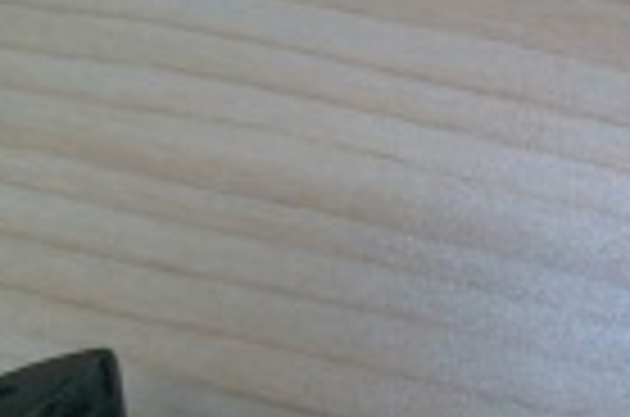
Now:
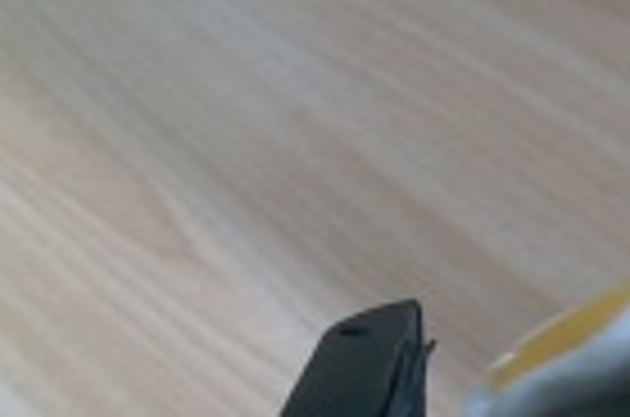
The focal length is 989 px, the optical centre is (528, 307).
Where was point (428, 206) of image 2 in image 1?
out of view
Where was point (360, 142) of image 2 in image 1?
out of view
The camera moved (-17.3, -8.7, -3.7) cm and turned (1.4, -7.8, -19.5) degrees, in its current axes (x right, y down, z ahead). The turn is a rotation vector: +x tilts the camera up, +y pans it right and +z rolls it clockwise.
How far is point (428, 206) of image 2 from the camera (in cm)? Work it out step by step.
Same point in image 1: out of view, so can't triangulate
Estimated depth ≈ 19.7 cm
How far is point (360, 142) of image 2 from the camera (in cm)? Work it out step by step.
Same point in image 1: out of view, so can't triangulate
Estimated depth ≈ 20.3 cm
